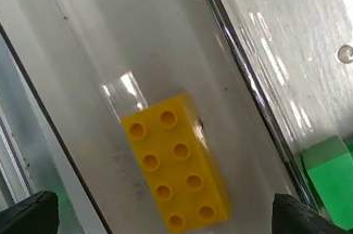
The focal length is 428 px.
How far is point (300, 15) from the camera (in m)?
0.195
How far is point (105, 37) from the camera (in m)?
0.218
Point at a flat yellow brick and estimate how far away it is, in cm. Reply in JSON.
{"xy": [176, 164], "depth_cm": 20.1}
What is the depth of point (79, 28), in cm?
21.9
